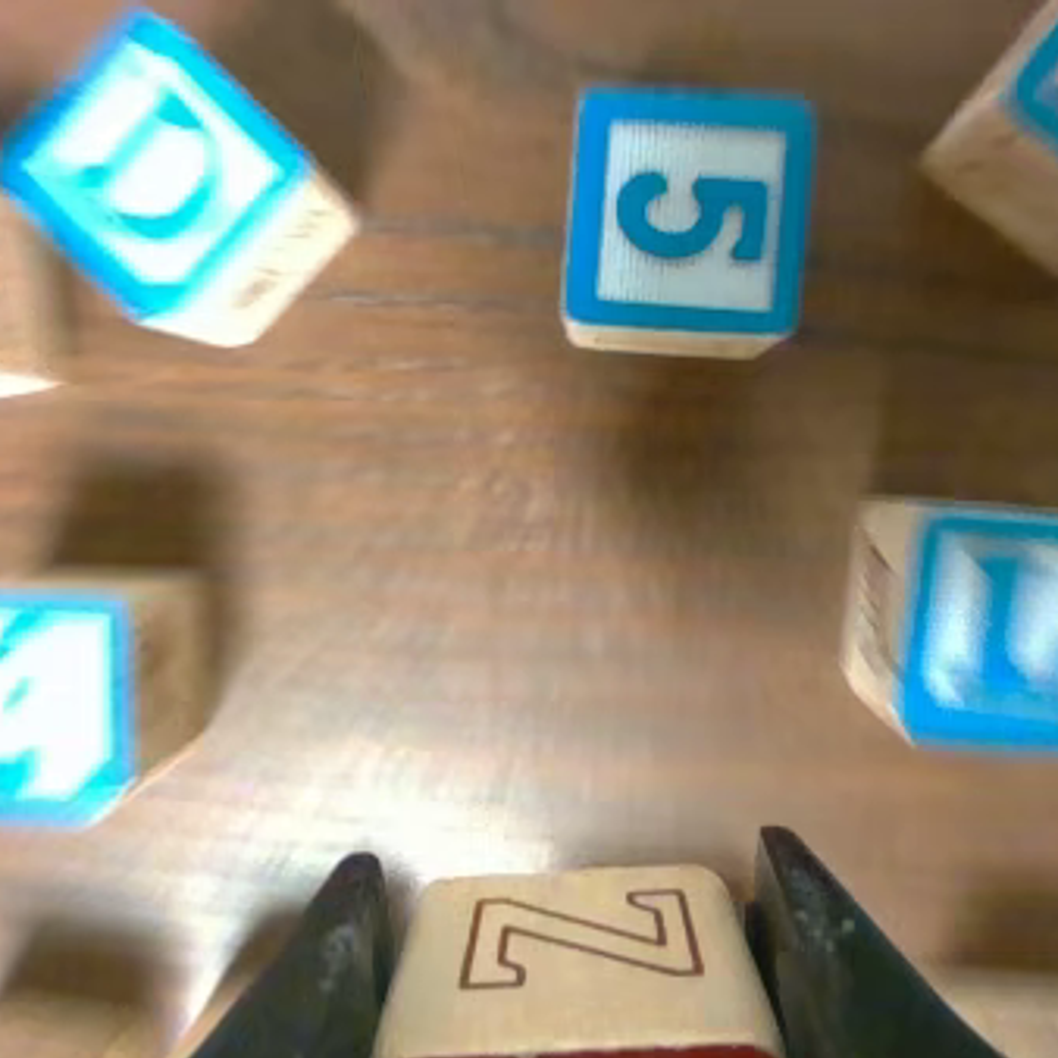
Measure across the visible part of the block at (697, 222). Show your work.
True size ≈ 3.0 cm
Edges: (571, 212), (805, 232)
Size in pixels = sqrt((805 - 571)^2 + (232 - 212)^2) = 235 px
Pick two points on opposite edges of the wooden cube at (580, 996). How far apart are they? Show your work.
True size ≈ 2.8 cm
Edges: (389, 996), (765, 996)
Size in pixels = 765 - 389 = 376 px
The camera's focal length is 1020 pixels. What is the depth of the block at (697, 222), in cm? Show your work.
Depth = focal length * true size / size in pixels = 1020 * 3.0 / 235 = 13.0 cm
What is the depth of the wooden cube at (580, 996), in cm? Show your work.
Depth = focal length * true size / size in pixels = 1020 * 2.8 / 376 = 7.6 cm
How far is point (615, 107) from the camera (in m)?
0.130
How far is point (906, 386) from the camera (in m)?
0.161
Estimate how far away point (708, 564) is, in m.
0.165
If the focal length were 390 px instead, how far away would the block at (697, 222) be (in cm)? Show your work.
Depth = focal length * true size / size in pixels = 390 * 3.0 / 235 = 5.0 cm
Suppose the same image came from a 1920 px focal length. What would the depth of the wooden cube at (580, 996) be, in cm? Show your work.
Depth = focal length * true size / size in pixels = 1920 * 2.8 / 376 = 14.3 cm
